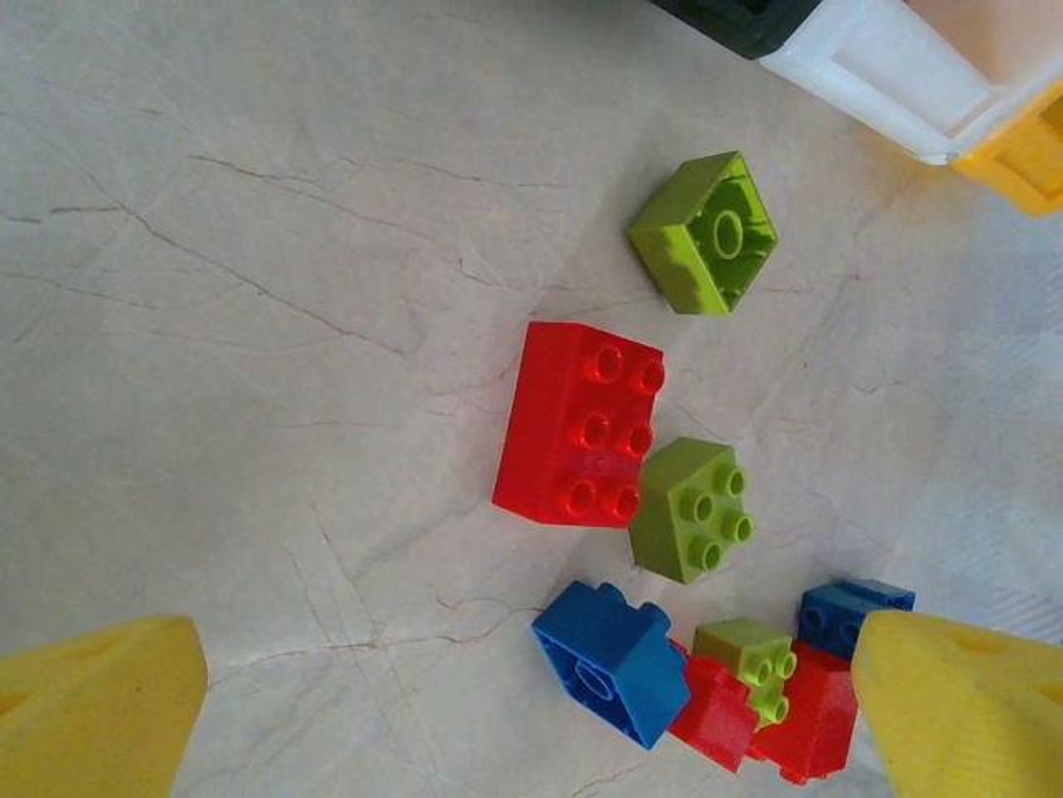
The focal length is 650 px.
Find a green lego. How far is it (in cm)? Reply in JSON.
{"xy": [703, 236], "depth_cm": 17.5}
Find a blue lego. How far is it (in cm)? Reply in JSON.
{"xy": [610, 652], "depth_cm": 16.1}
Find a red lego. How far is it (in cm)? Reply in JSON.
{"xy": [588, 383], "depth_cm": 15.5}
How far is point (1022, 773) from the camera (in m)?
0.064
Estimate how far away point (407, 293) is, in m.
0.145
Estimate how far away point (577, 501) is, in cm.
15.6
